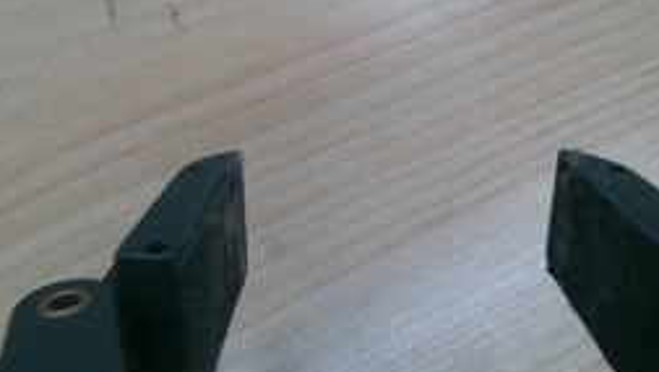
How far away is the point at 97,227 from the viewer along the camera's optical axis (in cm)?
15.5

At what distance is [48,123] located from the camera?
17.4 cm

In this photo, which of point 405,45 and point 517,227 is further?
point 405,45

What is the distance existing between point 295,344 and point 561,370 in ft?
0.206

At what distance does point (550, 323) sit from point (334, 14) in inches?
4.85

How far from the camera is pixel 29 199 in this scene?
0.160 meters

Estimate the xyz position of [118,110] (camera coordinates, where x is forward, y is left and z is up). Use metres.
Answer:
(0.177, 0.066, 0.024)

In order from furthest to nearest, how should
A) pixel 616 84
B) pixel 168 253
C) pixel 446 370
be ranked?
pixel 616 84 → pixel 446 370 → pixel 168 253

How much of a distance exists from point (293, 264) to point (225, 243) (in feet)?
0.194

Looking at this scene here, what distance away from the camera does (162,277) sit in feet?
0.230

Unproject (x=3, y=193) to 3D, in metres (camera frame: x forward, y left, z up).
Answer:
(0.162, 0.093, -0.002)

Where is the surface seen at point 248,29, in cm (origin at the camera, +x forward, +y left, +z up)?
(19.4, 2.8, 5.4)

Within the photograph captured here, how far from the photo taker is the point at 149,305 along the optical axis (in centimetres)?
7.1

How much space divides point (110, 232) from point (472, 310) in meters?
0.098

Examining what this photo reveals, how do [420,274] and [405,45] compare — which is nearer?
[420,274]

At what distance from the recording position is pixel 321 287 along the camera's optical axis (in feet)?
0.477

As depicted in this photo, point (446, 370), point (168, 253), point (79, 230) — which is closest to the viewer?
point (168, 253)

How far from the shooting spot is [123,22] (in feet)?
0.647

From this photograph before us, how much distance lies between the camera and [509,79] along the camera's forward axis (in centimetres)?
18.0

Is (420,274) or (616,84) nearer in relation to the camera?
(420,274)

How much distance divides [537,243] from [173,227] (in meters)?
0.107

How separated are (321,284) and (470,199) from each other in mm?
48

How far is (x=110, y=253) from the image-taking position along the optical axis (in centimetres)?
15.1
